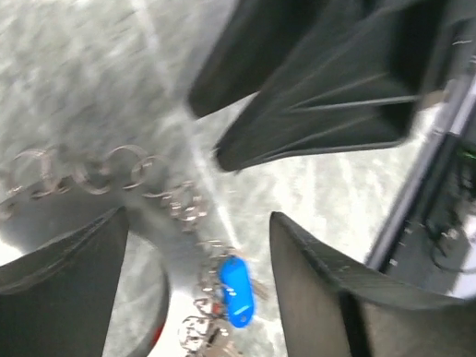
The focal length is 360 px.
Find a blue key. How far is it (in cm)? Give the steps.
Pixel: (234, 278)
Edges: (230, 257), (245, 327)
Apparent span = √((245 - 230)² + (327 - 257)²) = 72 px
True span ≈ 4.9 cm
Depth = focal length · true span / apparent span = 360 · 4.9 / 72 = 24.5 cm
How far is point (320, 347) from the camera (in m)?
0.079
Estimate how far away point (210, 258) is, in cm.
23.2
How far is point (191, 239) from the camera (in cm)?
22.4
